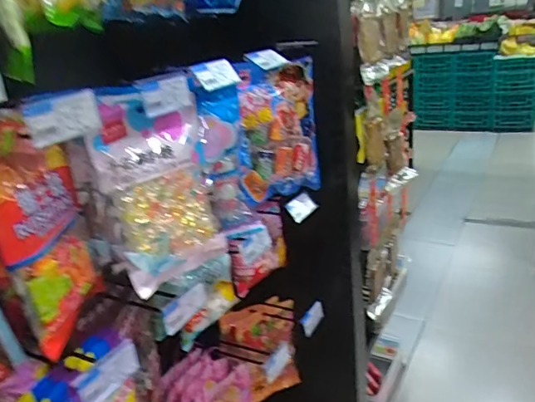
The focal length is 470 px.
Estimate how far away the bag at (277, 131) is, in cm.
91.9
